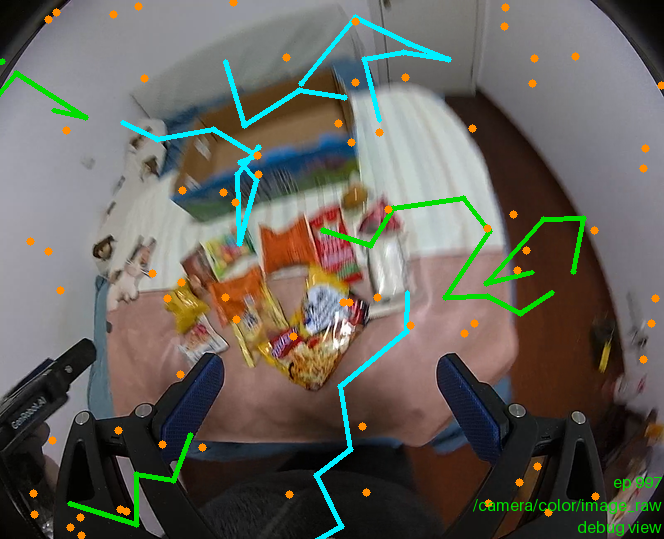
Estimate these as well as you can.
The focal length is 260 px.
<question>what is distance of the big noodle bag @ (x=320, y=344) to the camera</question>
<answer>32.8cm</answer>
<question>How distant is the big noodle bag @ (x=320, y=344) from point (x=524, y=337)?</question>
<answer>105.9cm</answer>
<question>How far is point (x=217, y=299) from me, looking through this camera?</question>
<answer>40.9cm</answer>
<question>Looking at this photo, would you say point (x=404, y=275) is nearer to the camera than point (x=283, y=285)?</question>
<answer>yes</answer>
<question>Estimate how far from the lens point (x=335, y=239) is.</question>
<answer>37.7cm</answer>
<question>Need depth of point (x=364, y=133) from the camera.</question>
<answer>41.2cm</answer>
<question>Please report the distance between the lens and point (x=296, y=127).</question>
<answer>46.4cm</answer>
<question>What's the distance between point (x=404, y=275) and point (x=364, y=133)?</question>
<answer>28.2cm</answer>
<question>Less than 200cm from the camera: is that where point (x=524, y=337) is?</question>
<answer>yes</answer>
